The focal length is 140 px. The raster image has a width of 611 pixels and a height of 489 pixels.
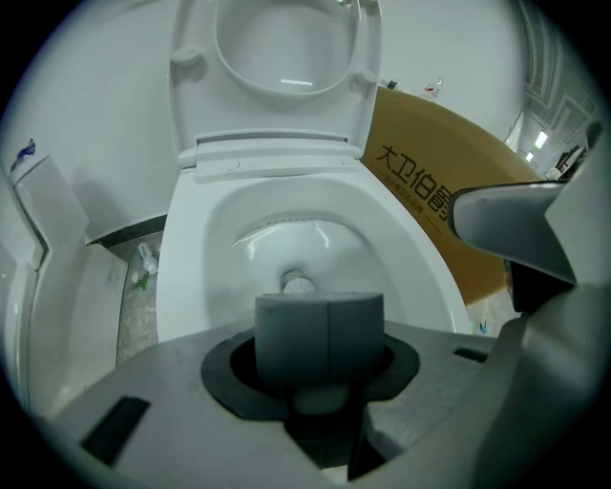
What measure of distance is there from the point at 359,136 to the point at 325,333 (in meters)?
0.373

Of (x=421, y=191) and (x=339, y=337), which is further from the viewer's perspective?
(x=421, y=191)

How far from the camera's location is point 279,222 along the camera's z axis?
0.304 m

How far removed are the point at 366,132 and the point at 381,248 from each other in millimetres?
259

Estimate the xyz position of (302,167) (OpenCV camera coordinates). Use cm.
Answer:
(-0.9, -13.1, 23.2)

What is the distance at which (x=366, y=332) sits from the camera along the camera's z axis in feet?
0.206

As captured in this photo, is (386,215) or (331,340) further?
(386,215)

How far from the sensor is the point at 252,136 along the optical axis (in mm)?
212

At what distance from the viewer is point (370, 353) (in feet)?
0.199

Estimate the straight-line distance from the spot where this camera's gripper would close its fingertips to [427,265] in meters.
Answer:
0.164

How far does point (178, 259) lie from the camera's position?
11.4cm

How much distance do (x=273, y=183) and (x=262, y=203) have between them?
1.61 inches

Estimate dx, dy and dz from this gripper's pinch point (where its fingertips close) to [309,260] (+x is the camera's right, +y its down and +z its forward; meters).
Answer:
(-0.001, -0.011, 0.252)

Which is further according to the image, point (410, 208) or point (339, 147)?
point (410, 208)

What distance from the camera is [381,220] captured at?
0.755 feet

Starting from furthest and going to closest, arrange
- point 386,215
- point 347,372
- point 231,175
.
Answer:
1. point 386,215
2. point 231,175
3. point 347,372

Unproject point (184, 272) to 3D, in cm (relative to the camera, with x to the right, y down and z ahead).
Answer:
(-11.4, 2.7, 10.9)

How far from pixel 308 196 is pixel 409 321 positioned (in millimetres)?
275

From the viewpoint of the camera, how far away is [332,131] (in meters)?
0.256

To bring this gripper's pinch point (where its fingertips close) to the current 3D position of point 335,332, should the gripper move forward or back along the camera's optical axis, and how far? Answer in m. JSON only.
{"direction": "back", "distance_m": 0.048}

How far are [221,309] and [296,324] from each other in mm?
99

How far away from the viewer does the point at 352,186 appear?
250 millimetres

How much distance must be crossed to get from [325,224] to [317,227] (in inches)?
0.76

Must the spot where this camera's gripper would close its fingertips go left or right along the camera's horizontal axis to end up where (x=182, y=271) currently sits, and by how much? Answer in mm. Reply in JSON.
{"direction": "left", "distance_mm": 124}

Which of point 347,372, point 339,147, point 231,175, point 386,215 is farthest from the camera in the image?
point 339,147

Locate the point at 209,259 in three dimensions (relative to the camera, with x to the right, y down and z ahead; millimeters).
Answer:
(-102, 16, 134)

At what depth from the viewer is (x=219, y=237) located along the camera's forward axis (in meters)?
0.172
